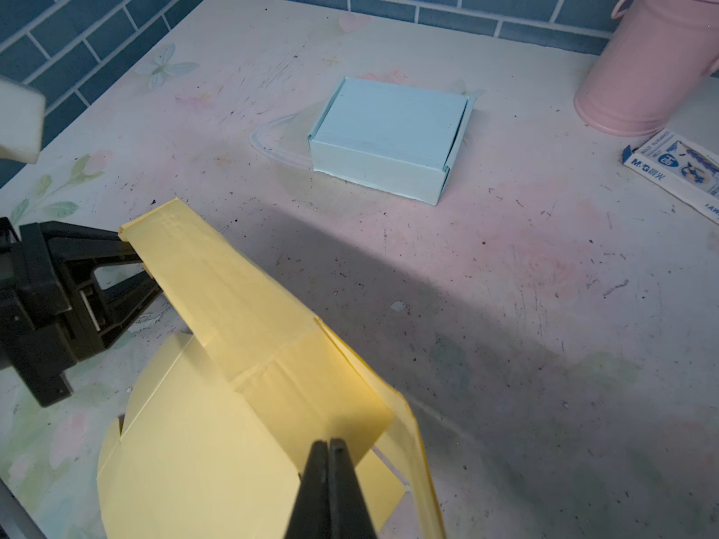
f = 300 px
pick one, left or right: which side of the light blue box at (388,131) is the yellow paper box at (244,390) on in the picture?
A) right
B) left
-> B
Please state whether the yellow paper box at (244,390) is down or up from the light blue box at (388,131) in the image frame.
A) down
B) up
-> A
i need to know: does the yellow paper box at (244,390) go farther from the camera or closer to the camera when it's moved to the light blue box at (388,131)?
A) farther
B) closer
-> A
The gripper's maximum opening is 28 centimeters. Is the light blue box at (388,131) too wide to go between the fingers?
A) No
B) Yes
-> A
